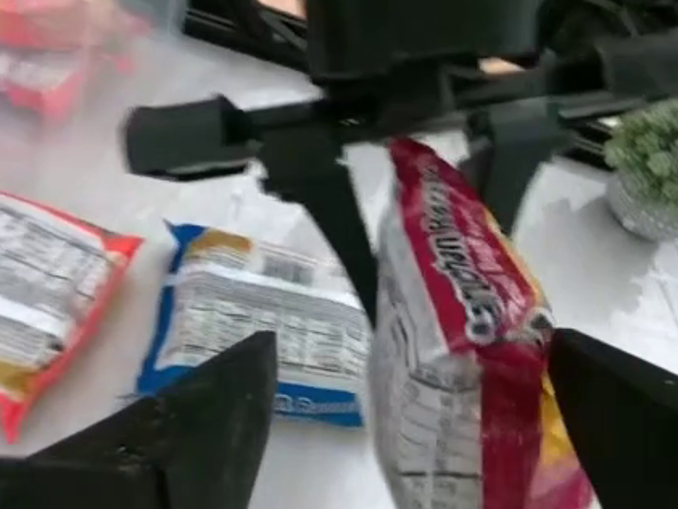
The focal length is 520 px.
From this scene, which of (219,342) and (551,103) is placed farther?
(219,342)

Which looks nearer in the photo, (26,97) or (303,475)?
(303,475)

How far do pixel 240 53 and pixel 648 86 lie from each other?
41.4 centimetres

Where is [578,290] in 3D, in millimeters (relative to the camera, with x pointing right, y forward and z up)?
(203, 432, -31)

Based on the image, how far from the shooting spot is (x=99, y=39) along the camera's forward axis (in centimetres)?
36.4

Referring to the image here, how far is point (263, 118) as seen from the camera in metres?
0.169

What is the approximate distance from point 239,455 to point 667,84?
159mm

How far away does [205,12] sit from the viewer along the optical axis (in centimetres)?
49.4

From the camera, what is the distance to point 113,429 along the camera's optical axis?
65 millimetres

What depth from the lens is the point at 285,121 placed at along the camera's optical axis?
0.547 ft

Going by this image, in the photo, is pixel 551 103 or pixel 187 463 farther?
pixel 551 103

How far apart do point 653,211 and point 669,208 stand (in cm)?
1.7

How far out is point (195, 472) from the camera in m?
0.067

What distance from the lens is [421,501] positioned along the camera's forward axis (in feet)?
0.383

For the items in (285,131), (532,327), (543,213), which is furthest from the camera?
(543,213)

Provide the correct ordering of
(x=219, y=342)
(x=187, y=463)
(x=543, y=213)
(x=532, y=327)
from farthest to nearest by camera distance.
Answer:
(x=543, y=213), (x=219, y=342), (x=532, y=327), (x=187, y=463)

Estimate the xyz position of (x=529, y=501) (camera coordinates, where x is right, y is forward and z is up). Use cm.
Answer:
(4.0, 10.8, -5.2)

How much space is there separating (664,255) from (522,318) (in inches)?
19.48

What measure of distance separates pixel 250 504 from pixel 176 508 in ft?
0.695

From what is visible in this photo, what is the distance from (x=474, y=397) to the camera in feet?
0.351

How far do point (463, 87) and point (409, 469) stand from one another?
116 millimetres

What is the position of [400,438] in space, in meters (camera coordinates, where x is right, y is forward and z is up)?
(0.014, 0.120, -0.043)

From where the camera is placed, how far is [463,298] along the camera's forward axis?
0.113 meters
